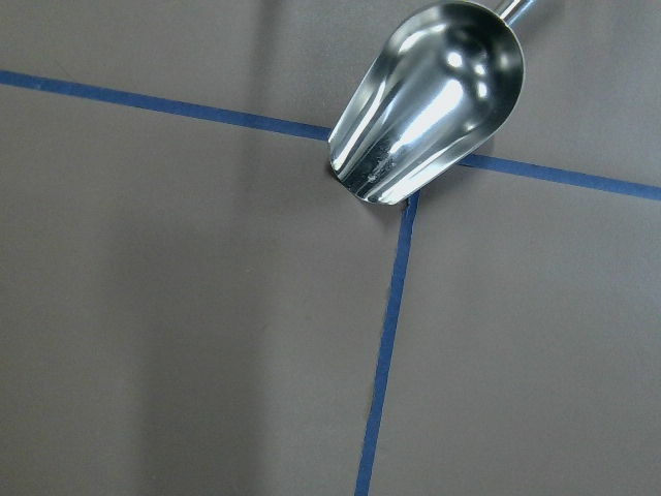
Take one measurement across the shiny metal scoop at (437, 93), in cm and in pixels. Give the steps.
Actual size ~ 9.7 cm
Edge pixels: (378, 55), (495, 131)
Size in pixels = sqrt((495 - 378)**2 + (131 - 55)**2) = 140 px
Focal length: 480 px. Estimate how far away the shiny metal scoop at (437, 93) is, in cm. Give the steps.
Depth = focal length * actual size / size in pixels = 480 * 9.7 / 140 = 33.3 cm
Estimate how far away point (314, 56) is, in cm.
36.3
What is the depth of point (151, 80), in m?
0.360
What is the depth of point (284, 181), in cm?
36.3
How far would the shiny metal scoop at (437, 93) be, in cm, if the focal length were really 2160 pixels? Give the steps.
Depth = focal length * actual size / size in pixels = 2160 * 9.7 / 140 = 149.7 cm
